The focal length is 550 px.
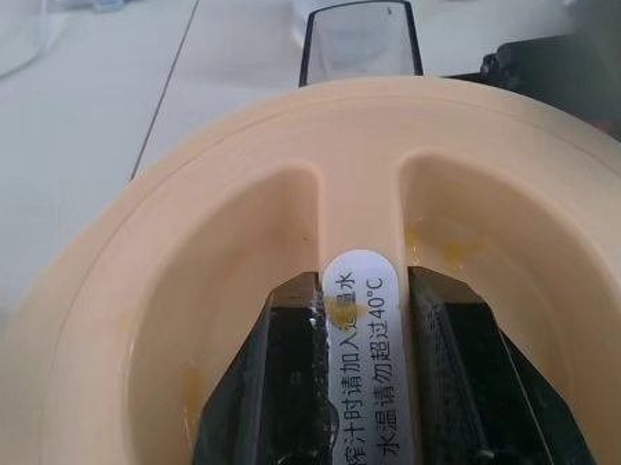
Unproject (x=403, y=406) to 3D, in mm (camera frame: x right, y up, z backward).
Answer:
(14, -26, -82)

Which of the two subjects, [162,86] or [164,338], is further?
[162,86]

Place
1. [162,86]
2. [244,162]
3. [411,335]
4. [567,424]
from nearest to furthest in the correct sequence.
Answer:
[567,424] → [411,335] → [244,162] → [162,86]

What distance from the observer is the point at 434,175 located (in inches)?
4.55

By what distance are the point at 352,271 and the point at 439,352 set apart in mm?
25

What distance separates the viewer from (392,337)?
0.09m

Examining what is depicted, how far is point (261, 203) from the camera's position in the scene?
0.11 metres

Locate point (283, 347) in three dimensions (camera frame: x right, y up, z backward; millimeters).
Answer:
(-3, -15, -71)

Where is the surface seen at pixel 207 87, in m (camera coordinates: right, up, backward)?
(-0.067, 0.095, -0.360)

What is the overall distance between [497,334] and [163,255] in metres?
0.06

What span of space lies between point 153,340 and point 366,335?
0.04 metres

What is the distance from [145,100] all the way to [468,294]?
0.32m

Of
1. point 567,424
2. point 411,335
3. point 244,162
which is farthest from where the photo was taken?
point 244,162

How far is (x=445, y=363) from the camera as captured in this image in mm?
71

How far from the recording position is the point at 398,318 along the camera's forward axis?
9.0 centimetres

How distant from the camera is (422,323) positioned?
85 mm

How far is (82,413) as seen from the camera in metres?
0.09

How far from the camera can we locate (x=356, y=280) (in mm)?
93

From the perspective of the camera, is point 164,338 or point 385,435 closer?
point 385,435

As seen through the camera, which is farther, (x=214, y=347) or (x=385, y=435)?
(x=214, y=347)

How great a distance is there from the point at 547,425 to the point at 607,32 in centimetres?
9.8

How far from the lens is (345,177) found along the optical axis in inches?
4.31

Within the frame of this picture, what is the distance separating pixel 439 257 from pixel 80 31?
1.186ft
